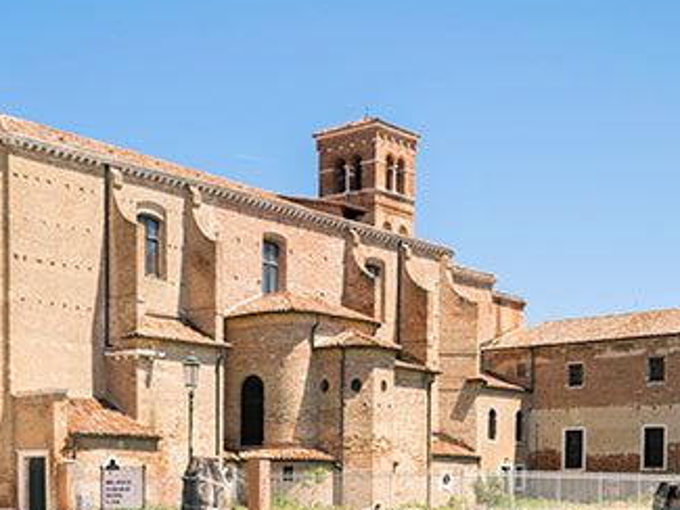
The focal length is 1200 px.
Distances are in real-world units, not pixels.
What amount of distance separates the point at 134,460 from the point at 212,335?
6.01 meters

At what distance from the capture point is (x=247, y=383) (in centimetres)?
3822

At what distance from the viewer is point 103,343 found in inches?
1338

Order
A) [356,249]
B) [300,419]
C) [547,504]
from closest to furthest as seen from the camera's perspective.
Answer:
[547,504]
[300,419]
[356,249]

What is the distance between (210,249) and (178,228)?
4.14 feet

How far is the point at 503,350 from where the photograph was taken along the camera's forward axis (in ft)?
182

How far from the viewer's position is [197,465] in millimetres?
18245

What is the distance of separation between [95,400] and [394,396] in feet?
38.5

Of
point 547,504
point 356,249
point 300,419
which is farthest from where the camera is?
point 356,249

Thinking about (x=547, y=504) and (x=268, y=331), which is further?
(x=268, y=331)

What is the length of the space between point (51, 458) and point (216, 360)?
8005 mm

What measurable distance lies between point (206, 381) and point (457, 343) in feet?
53.1

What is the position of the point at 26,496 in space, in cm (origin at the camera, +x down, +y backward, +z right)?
(630, -3035, -815)

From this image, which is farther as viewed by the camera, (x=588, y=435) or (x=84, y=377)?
(x=588, y=435)

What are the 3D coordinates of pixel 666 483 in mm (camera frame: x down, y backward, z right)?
(4902, -26434, 6896)

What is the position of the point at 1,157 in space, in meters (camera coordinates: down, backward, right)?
(-2.64, -31.58, -9.09)

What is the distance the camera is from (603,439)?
51.7 metres

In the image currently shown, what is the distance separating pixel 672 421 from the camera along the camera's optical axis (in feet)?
164

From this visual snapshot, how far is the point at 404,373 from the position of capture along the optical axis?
4234cm

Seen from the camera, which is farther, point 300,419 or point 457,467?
point 457,467

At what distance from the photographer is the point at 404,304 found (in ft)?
153

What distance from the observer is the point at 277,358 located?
3756 cm

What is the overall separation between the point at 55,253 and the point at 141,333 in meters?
3.34
